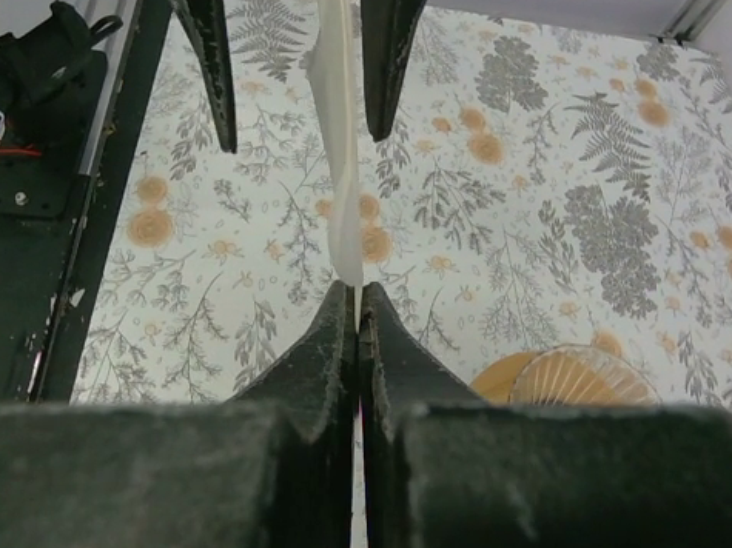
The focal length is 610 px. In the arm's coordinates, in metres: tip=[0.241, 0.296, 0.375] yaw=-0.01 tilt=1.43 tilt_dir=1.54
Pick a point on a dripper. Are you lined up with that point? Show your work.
Dripper: at (569, 377)
Where the gripper would land if it went straight down: (262, 492)
Error right in the image: about 0.181 m
Error up in the image: about 0.053 m
Image right, in the arm's axes = (cos(yaw), sin(yaw)) = (cos(-0.01), sin(-0.01)) = (1.000, -0.010)
Image up, in the arm's axes = (-sin(yaw), cos(yaw)) = (0.010, 1.000)
Move = error right * image right + error up * image up = 0.181 * (1.000, -0.010) + 0.053 * (0.010, 1.000) = (0.182, 0.051) m
Goal = tip + move = (0.241, 0.296) + (0.182, 0.051) = (0.423, 0.347) m
Length of the move = sqrt(0.182^2 + 0.051^2) = 0.189 m
Lined up (within 0.02 m)? 0.189 >= 0.02, so no
